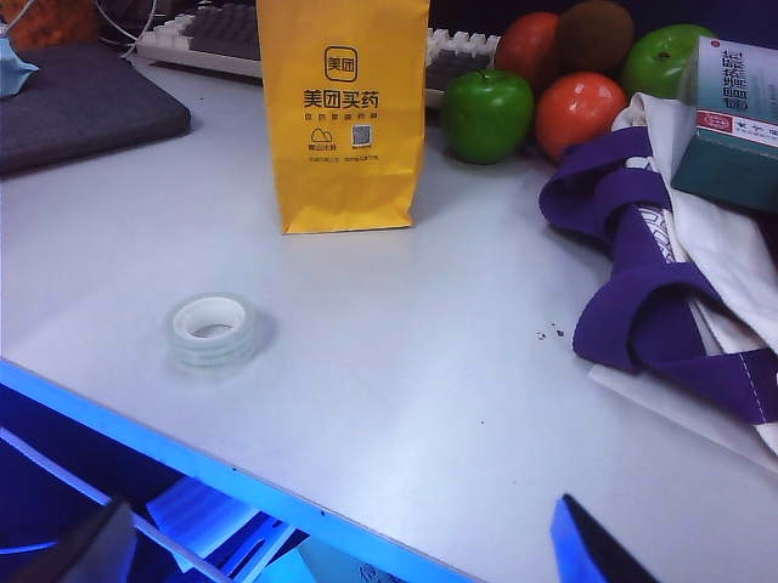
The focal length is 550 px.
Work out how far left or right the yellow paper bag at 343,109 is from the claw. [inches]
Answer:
1.2 in to the left
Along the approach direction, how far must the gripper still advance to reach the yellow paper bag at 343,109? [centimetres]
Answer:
28.7 cm
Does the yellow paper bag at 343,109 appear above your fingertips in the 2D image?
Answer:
yes
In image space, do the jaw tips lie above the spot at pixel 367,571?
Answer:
yes
